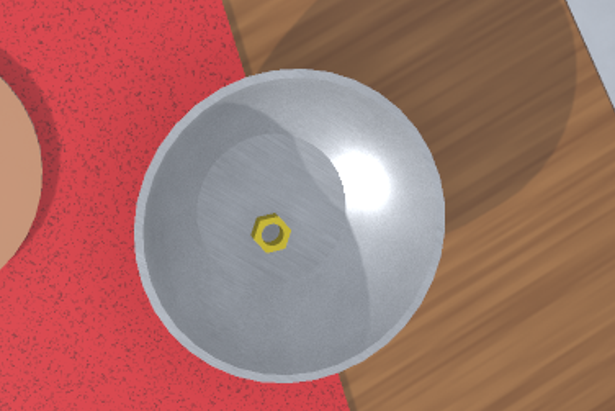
(1) Sideways distance, fingertips to the bowl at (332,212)? No need to be exact.
Solution: Right: 0.03 m
(2) Is the point at (385,141) located on the left relative to the gripper in this image? True or false?
Solution: False
(3) How far forward along the gripper's axis does the bowl sit relative to the gripper's fingertips? No need to be exact.
Solution: 0.21 m
(4) How far does the hand need to go straight ahead to be even with the nut? No need to be exact.
Solution: 0.19 m
(5) The point at (385,141): how far in front of the fingers, along the direction the hand points? No need to be exact.
Solution: 0.20 m
